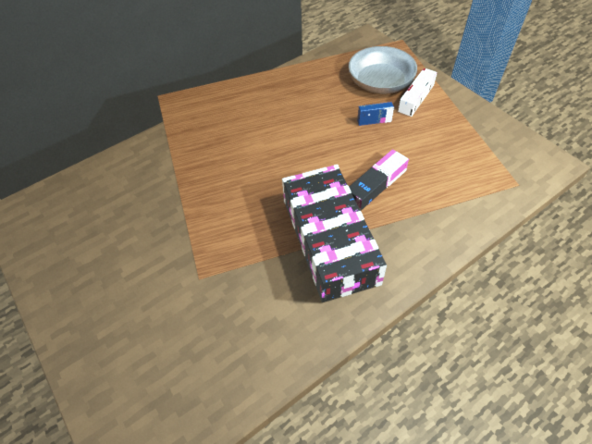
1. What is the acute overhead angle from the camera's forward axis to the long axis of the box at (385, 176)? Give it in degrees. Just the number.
48
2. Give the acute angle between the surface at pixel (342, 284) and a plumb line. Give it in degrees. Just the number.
0
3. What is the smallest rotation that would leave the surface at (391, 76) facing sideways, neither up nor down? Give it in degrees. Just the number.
90
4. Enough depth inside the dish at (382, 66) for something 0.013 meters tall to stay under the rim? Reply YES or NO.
YES.
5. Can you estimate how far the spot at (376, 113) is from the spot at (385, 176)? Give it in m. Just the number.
0.150
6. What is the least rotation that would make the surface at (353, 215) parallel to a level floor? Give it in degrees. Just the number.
0
